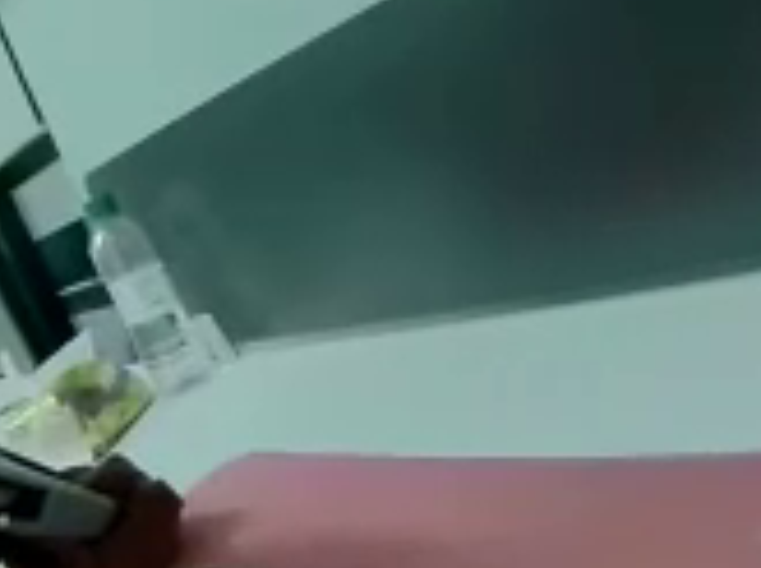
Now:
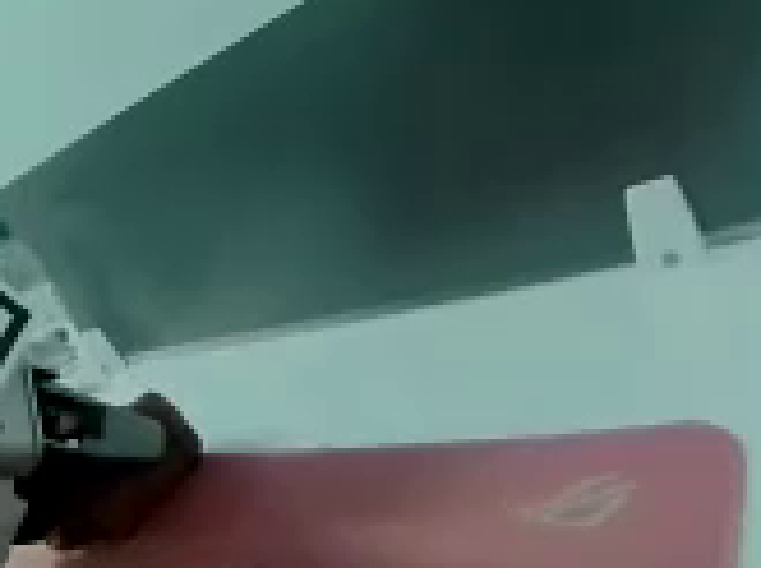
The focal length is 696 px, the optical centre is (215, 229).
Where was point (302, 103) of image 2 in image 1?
[462, 68]
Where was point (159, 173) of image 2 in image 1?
[287, 145]
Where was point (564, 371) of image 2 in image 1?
out of view
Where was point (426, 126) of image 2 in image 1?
[608, 95]
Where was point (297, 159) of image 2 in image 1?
[452, 131]
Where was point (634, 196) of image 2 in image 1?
out of view
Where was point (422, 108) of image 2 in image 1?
[604, 74]
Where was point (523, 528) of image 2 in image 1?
out of view
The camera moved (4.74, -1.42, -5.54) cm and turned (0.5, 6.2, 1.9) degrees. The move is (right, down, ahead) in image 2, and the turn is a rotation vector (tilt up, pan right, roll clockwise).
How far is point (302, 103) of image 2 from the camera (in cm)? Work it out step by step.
Same point in image 1: (462, 68)
Lens distortion: too large to triangulate
Estimated depth ≈ 51.6 cm
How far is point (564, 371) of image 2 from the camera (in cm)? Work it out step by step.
Same point in image 1: out of view, so can't triangulate
Estimated depth ≈ 35.4 cm
